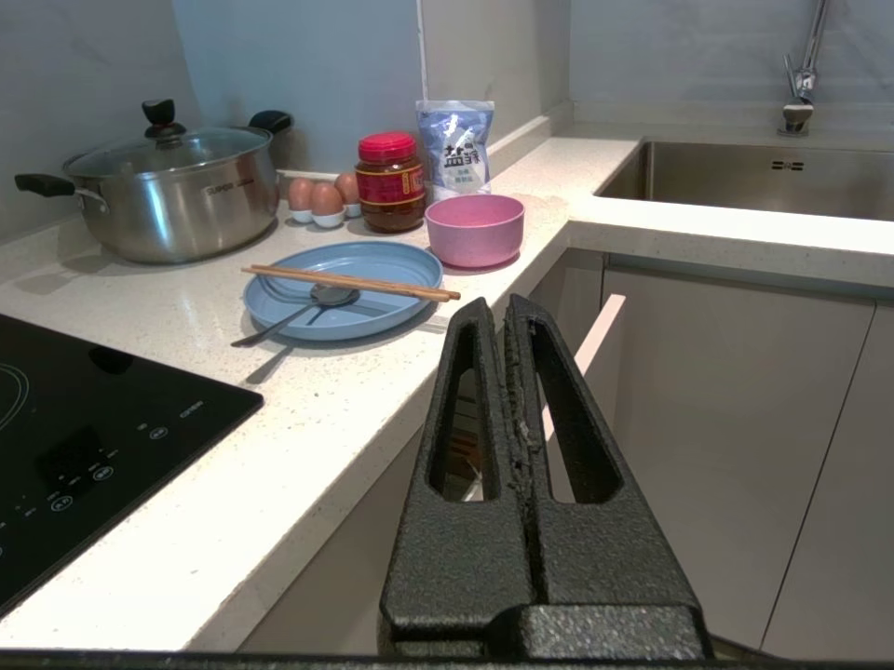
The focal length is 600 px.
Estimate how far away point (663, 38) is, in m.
1.14
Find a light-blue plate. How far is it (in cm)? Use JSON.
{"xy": [386, 261], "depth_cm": 70.0}
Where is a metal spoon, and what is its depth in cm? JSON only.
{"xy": [329, 296], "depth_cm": 61.5}
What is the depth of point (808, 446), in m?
0.82
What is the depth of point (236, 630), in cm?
34.3
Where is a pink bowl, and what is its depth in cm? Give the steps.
Pixel: (486, 229)
Endpoints: (427, 231), (522, 231)
Apparent size = 522 - 427 = 95 px
Actual size: about 10.7 cm
Distance from the camera = focal length * actual size / apparent size = 600 * 10.7 / 95 = 67.6 cm
